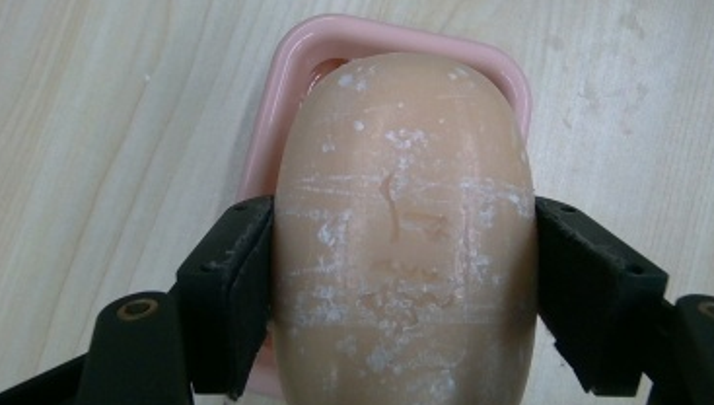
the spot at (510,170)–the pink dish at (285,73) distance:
3.3 in
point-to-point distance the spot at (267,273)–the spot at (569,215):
2.5 in
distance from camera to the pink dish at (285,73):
5.3 in
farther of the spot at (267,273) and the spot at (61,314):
The spot at (61,314)
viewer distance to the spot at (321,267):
3.0 in
